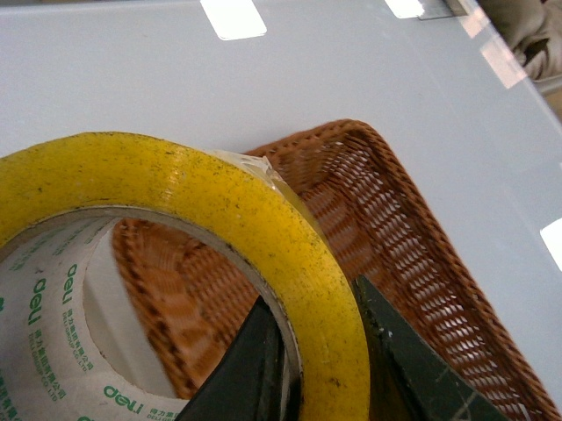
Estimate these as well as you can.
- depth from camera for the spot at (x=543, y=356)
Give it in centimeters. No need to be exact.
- 38 centimetres
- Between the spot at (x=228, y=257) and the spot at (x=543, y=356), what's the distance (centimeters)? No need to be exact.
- 46 centimetres
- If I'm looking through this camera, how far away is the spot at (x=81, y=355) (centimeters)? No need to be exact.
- 11 centimetres
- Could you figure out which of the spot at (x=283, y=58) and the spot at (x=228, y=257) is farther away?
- the spot at (x=283, y=58)
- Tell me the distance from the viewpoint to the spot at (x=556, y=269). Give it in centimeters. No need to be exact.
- 45 centimetres
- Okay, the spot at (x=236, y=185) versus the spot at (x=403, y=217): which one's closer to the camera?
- the spot at (x=236, y=185)
